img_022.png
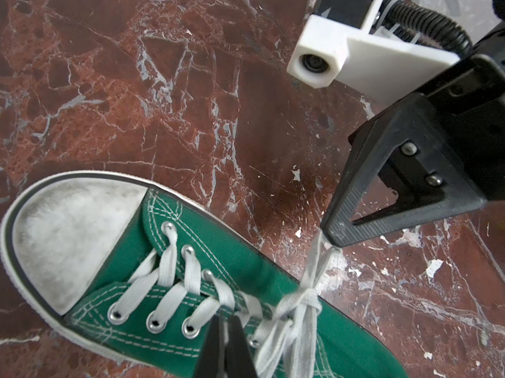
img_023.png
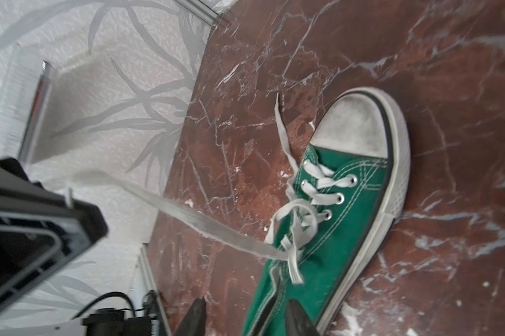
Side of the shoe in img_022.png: left.
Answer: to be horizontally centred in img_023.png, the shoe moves left.
